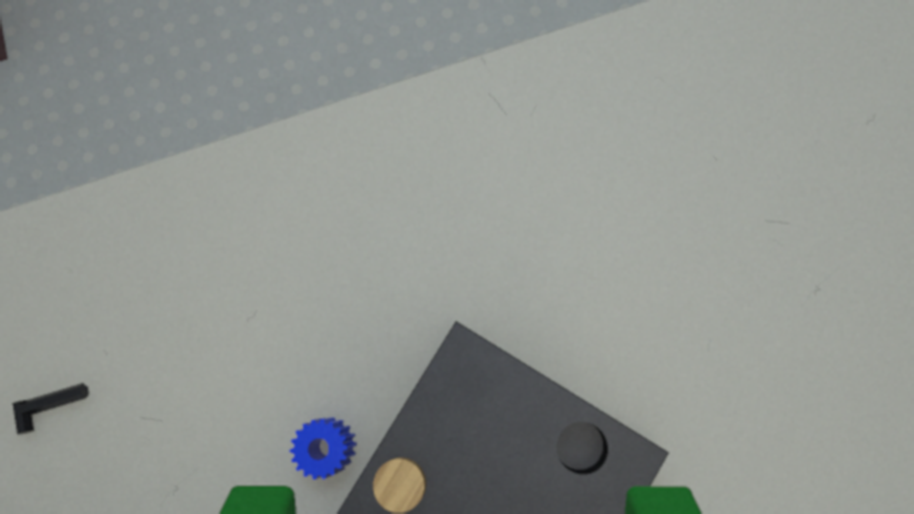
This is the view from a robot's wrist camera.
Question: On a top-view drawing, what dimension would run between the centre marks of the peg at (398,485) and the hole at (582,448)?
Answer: roughly 77 mm

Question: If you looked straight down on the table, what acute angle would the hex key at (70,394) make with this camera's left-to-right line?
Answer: roughly 16 deg

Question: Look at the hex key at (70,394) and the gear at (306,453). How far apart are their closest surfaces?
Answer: roughly 110 mm

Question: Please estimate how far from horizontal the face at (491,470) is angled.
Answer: roughly 0 deg

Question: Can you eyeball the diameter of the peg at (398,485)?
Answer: roughly 21 mm

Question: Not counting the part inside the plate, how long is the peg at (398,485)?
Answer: roughly 7 mm

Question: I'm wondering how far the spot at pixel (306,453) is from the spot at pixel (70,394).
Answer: roughly 125 mm

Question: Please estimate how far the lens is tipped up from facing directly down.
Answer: roughly 12 deg

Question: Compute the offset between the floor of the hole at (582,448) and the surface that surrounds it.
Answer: roughly 20 mm

